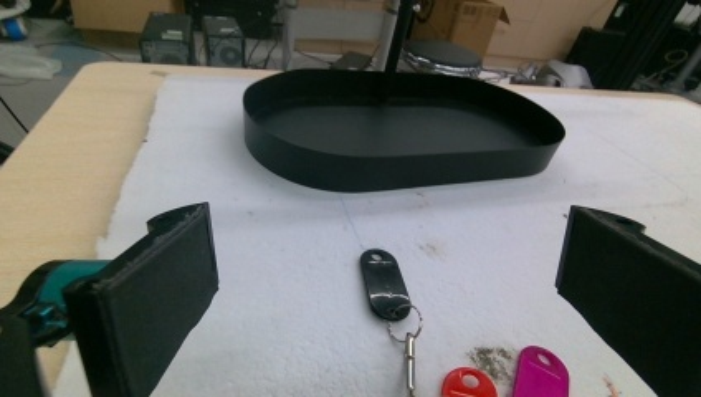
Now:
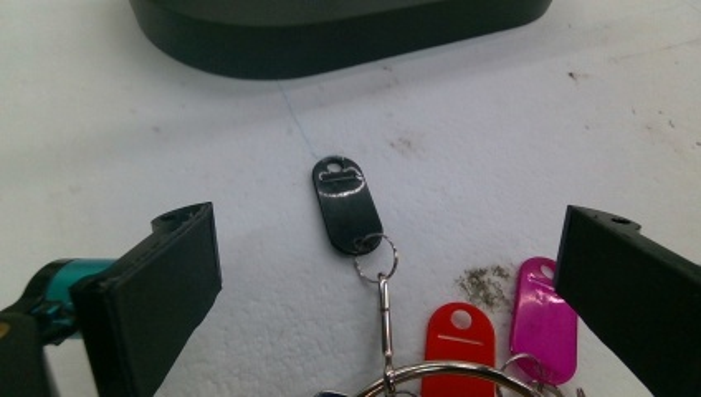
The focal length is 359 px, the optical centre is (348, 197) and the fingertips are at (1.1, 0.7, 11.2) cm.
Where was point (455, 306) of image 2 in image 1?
[466, 370]
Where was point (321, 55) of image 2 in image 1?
[373, 179]
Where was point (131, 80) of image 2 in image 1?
[236, 179]
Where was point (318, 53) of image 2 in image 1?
[371, 177]
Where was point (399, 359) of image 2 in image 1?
out of view
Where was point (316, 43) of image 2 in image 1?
[371, 170]
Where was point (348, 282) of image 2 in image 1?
[381, 340]
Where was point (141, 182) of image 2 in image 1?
[236, 247]
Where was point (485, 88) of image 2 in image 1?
[495, 217]
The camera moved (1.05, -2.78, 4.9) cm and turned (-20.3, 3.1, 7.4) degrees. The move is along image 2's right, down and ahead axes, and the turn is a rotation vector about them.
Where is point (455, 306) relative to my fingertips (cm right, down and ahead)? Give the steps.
Match in image 1: (466, 370)
Lens distortion: small
Corrected for the turn = (466, 370) rotated by (20.3, -3.1, -7.4) degrees = (447, 217)
Disparity in y = 217 - 306 = -89 px
Pixels from centre = 217 - 197 = 20 px
Depth = (focal length × move down - pixels from centre × move ahead) / disparity = (359 × (-2.78) - 20 × 4.9) / (-89) = (-998.02 - 98) / (-89) = -1096.02 / (-89) = 12.3 cm
Right of the camera = (x - centre x) × depth / focal length = (455 - 348) × 12.3 / 359 = 3.7 cm
Down from the camera = (y - centre y) × depth / focal length = (306 - 197) × 12.3 / 359 = 3.7 cm
From the fingertips = (right, down, depth) - fingertips = (3.7, 3.7, 12.3) - (1.1, 0.7, 11.2) = (2.6, 3.0, 1.1) cm
Between the fingers? no
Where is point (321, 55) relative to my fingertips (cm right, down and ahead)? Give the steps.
Match in image 1: (373, 179)
Lens distortion: small
Corrected for the turn = (373, 179) rotated by (20.3, -3.1, -7.4) degrees = (343, 42)
Disparity in x = 343 - 321 = 22 px
Pixels from centre = 343 - 348 = -5 px
Depth = (focal length × move right - pixels from centre × move ahead) / disparity = (359 × 1.05 - (-5) × 4.9) / 22 = (376.95 - (-24.5)) / 22 = 401.45 / 22 = 18.2 cm
Right of the camera = (x - centre x) × depth / focal length = (321 - 348) × 18.2 / 359 = -1.4 cm
Down from the camera = (y - centre y) × depth / focal length = (55 - 197) × 18.2 / 359 = -7.2 cm
From the fingertips = (right, down, depth) - fingertips = (-1.4, -7.2, 18.2) - (1.1, 0.7, 11.2) = (-2.5, -7.9, 7.0) cm
Between the fingers? no
